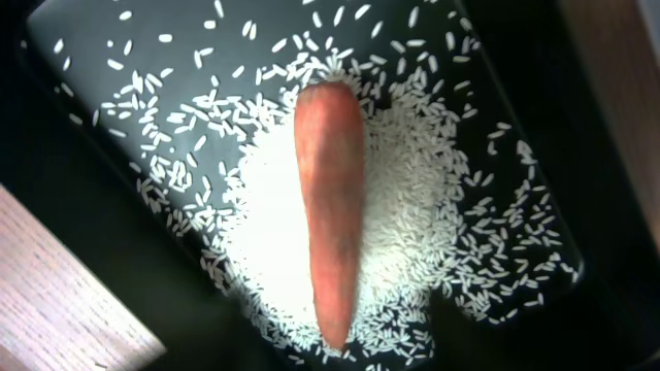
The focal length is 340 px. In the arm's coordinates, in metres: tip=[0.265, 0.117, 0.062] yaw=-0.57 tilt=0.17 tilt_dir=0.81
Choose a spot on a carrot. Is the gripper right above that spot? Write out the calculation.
Carrot: at (328, 119)
Spot straight below the gripper: (326, 227)
Error right in the picture: about 0.001 m
Error up in the picture: about 0.047 m
Picture right, in the arm's axes = (cos(yaw), sin(yaw)) = (cos(-0.57), sin(-0.57)) = (0.842, -0.540)
Picture up, in the arm's axes = (-sin(yaw), cos(yaw)) = (0.540, 0.842)
Move = error right * picture right + error up * picture up = 0.001 * (0.842, -0.540) + 0.047 * (0.540, 0.842) = (0.026, 0.039) m
Goal = tip + move = (0.265, 0.117) + (0.026, 0.039) = (0.291, 0.156) m
Distance to move = sqrt(0.026^2 + 0.039^2) = 0.047 m
Lined up (within 0.02 m)? 0.047 >= 0.02, so no
